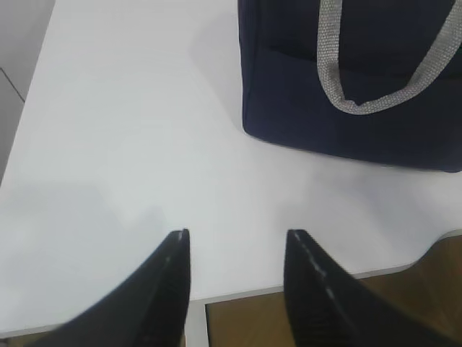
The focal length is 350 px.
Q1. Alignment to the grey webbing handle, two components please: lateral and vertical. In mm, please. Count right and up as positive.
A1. (+117, +66)

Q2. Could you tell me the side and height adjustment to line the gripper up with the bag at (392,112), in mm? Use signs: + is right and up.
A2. (+104, +21)

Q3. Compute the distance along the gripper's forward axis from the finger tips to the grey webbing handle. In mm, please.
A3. 110

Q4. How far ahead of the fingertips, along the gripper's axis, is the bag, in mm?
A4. 136

